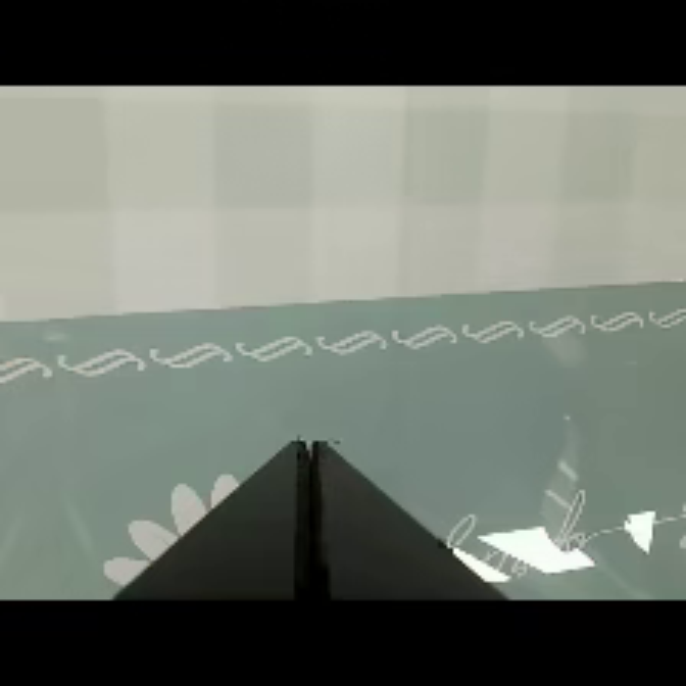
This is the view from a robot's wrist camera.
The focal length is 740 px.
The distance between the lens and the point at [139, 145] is 0.269 m.
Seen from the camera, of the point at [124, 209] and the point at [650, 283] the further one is the point at [650, 283].
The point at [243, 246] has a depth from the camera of 0.292 m.
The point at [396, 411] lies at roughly 0.334 m from the camera.
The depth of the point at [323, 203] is 0.298 m.
